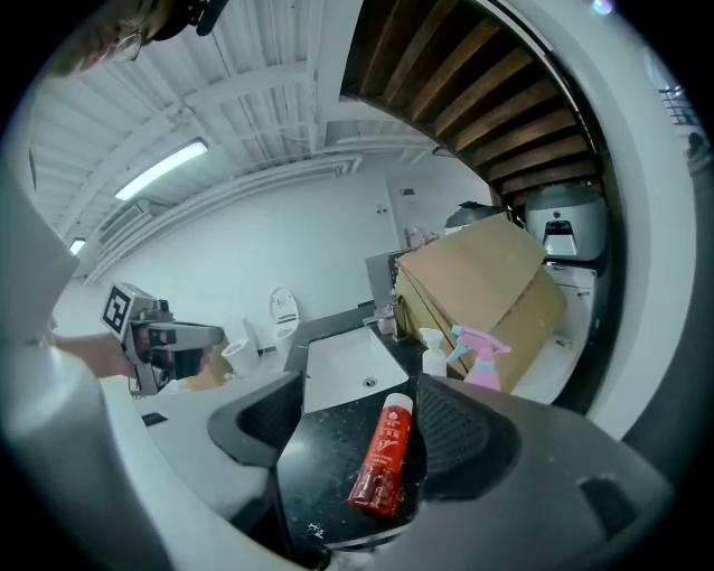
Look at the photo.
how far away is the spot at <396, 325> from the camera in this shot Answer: 59.5 cm
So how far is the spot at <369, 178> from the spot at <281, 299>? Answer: 246.5 cm
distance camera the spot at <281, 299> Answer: 239.4 cm
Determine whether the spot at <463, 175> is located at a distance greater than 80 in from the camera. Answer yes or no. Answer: yes
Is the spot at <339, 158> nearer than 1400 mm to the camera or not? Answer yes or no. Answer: no
